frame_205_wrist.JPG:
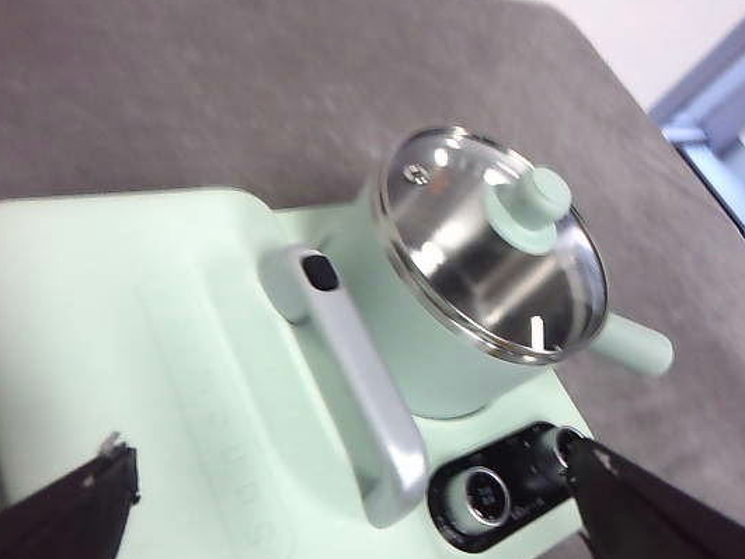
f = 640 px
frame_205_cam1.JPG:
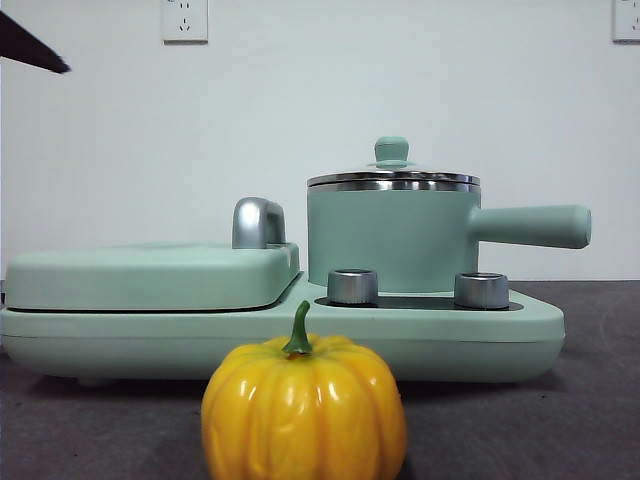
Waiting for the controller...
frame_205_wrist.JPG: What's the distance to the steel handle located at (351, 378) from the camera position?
Approx. 28.7 centimetres

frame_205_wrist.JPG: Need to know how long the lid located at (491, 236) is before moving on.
Approx. 14.9 centimetres

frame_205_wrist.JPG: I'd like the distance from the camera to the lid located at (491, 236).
Approx. 33.7 centimetres

